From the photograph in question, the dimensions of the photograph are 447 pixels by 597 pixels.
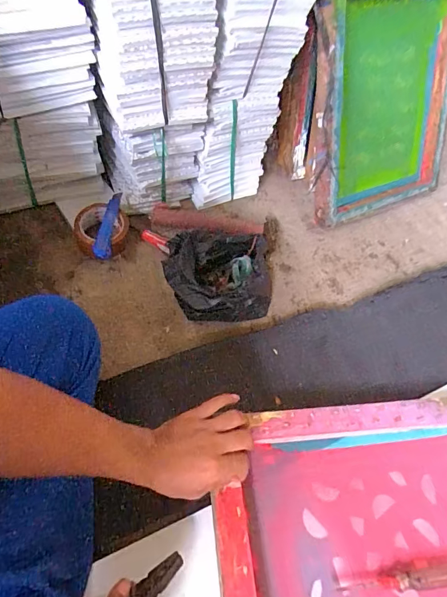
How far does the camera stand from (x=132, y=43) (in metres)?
0.487

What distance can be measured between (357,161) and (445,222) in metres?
0.266

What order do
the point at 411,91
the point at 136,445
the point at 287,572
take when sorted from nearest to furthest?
the point at 136,445 → the point at 287,572 → the point at 411,91

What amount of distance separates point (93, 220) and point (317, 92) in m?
0.498

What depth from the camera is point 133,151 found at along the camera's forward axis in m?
0.651

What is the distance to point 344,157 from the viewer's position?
0.800 meters

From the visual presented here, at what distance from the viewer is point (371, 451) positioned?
2.021ft

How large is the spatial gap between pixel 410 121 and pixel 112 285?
2.383 ft

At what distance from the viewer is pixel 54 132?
2.054ft

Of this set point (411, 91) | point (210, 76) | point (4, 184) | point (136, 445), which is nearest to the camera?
point (136, 445)

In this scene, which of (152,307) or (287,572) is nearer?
(287,572)

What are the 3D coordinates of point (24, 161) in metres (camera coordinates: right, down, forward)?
(-0.360, -0.248, 0.652)

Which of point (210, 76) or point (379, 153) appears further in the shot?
point (379, 153)

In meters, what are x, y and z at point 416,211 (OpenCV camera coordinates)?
(0.453, -0.210, 0.903)

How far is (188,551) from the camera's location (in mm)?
529

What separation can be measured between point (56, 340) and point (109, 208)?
0.308 metres

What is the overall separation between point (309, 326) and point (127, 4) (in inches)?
22.60

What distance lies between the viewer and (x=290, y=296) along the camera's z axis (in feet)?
2.440

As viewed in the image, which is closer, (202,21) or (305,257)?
(202,21)

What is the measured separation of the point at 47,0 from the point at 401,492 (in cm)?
84.5

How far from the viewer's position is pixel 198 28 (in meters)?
0.513

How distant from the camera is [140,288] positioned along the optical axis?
2.344 ft

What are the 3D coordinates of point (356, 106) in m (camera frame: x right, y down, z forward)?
(0.271, -0.392, 0.748)
